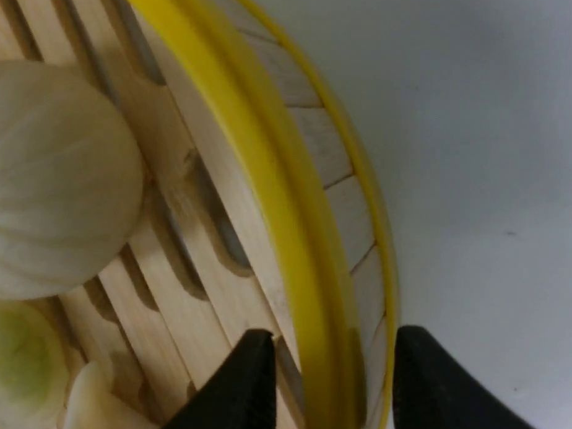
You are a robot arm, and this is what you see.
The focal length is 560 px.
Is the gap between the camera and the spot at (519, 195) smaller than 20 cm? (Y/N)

Y

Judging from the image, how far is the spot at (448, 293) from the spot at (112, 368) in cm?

9.3

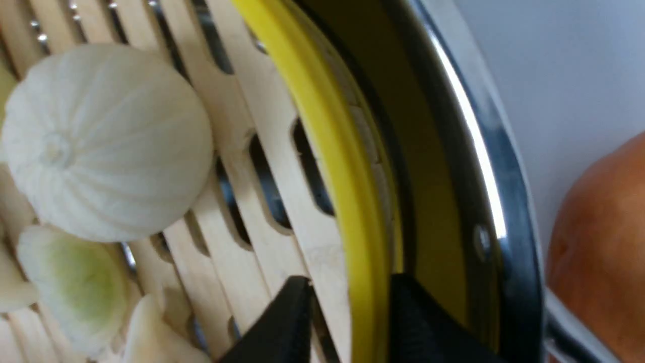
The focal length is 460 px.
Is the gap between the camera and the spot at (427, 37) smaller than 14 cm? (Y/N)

Y

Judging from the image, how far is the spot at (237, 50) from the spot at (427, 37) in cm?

6.1

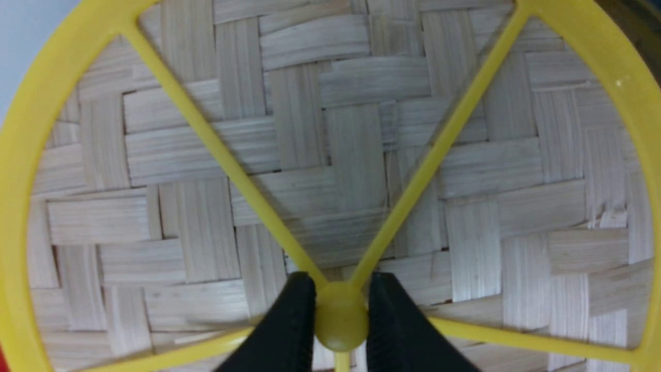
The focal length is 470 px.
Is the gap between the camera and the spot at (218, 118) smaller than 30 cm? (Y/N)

Y

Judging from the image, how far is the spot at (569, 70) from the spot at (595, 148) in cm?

2.3

